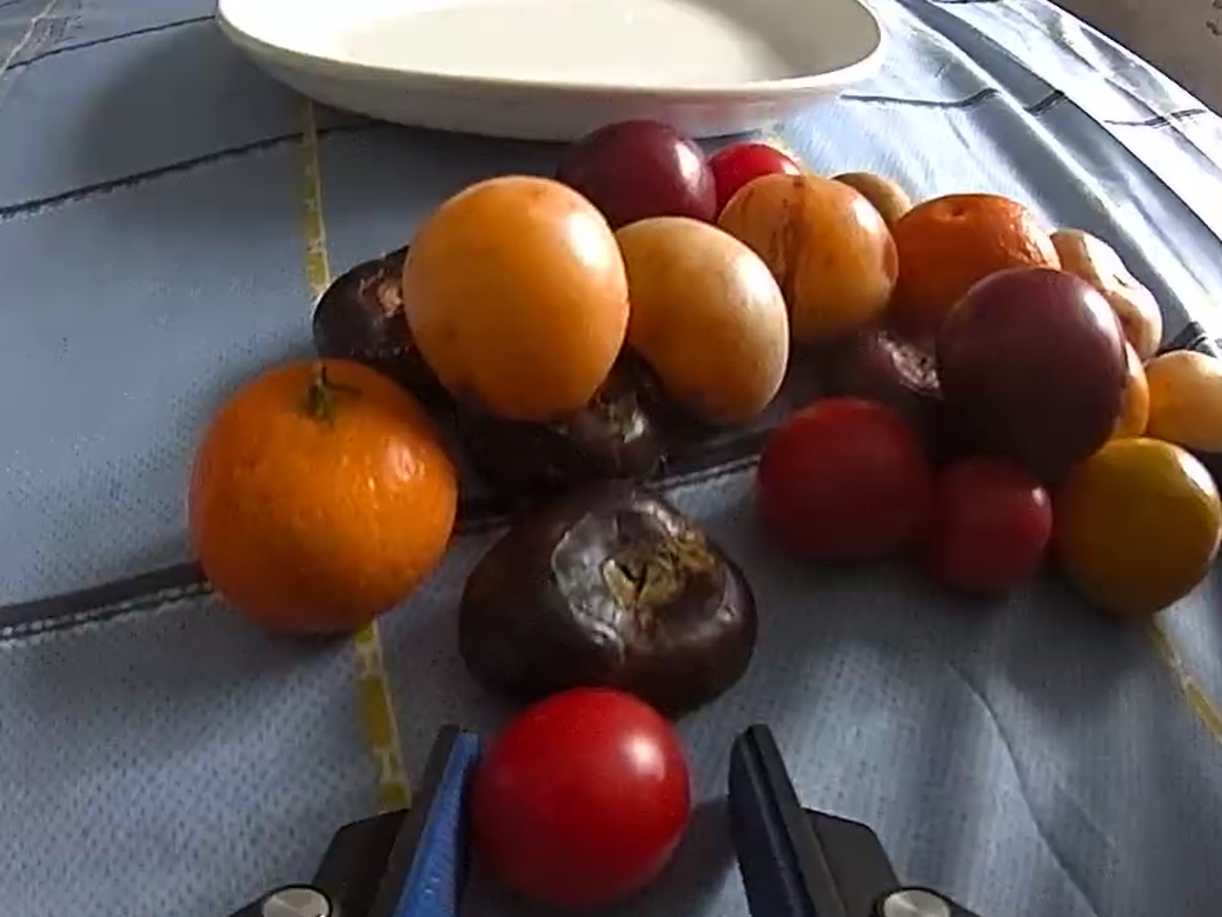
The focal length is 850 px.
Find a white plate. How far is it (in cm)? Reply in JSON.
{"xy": [503, 22], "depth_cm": 30.4}
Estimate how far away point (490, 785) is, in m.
0.106
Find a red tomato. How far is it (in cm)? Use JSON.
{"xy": [580, 794], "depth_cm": 10.3}
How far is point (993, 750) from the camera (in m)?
0.136
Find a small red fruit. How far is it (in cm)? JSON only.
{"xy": [986, 539], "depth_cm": 14.8}
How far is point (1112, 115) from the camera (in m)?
0.359
